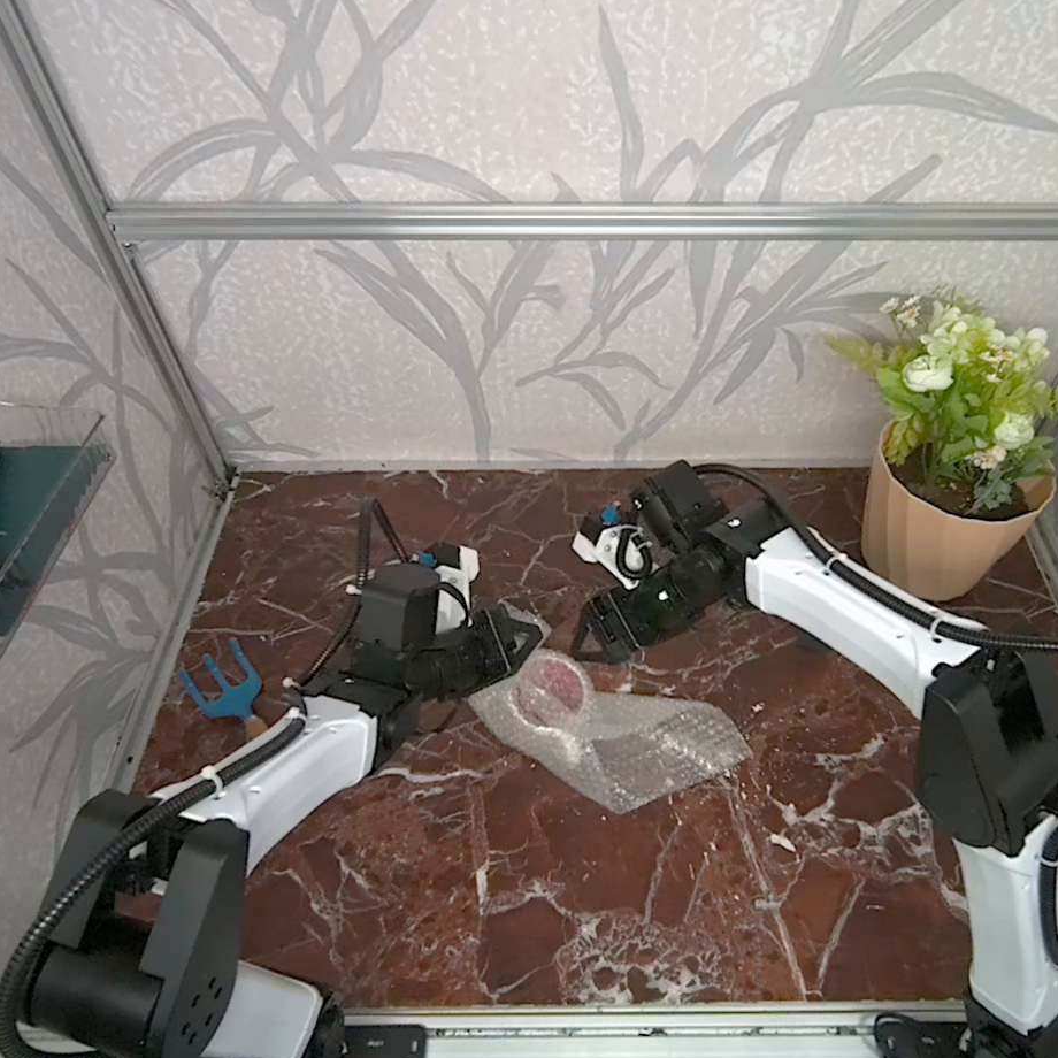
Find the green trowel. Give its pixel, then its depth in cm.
(7, 524), 73.7 cm
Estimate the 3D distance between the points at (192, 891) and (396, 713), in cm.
23.6
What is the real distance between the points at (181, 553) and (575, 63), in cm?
81.5
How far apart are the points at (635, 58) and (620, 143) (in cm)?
8.7
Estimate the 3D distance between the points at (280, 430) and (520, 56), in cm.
62.1
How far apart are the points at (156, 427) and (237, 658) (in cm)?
33.9
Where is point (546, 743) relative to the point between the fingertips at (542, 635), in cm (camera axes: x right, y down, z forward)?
0.5, 11.4, 0.5
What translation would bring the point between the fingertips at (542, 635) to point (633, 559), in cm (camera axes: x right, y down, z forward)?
9.2, -8.0, -4.9
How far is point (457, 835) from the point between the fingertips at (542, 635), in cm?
23.0
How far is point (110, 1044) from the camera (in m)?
0.427
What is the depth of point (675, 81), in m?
0.869
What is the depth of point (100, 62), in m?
0.843
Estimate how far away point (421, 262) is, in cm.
102.0
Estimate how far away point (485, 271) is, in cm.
103.5
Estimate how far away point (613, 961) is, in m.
0.811
